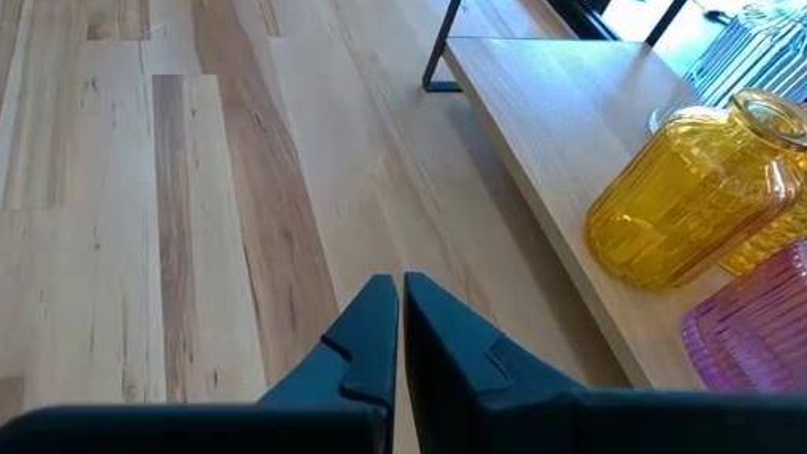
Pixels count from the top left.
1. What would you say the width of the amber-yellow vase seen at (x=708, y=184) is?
0.060 metres
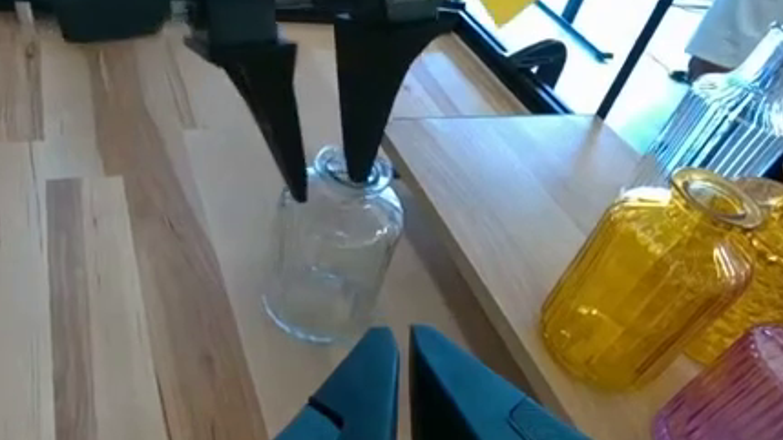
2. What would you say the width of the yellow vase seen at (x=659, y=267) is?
0.057 metres
